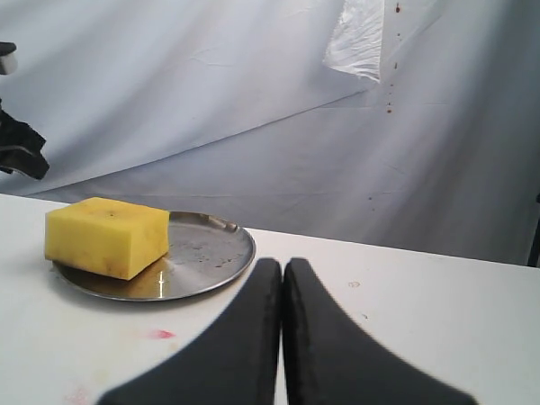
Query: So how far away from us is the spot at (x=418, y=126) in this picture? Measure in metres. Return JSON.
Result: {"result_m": 0.971}
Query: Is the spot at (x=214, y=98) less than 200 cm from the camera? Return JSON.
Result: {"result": true}
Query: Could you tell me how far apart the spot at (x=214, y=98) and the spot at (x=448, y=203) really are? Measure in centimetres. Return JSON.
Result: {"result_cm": 59.2}
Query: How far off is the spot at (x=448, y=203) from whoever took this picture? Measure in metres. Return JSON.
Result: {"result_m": 1.010}
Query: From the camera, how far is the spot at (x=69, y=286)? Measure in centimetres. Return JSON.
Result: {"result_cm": 47.4}
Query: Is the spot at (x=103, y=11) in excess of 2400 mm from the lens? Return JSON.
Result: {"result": false}
